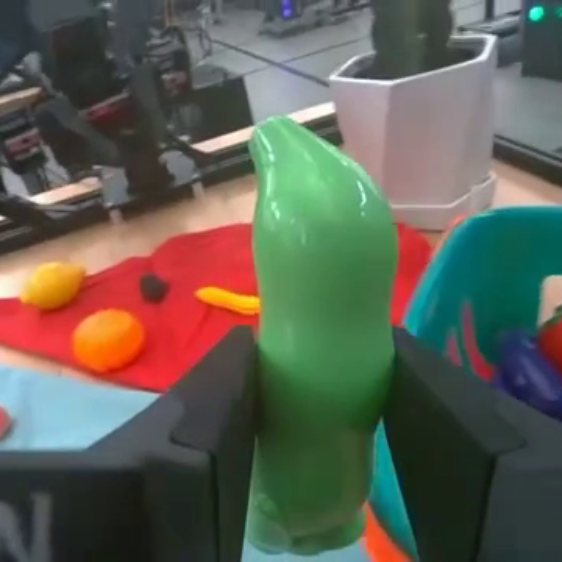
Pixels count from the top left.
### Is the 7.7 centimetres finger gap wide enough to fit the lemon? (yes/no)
Yes.

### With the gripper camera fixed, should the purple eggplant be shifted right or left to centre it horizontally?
Left.

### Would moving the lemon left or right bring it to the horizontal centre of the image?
Right.

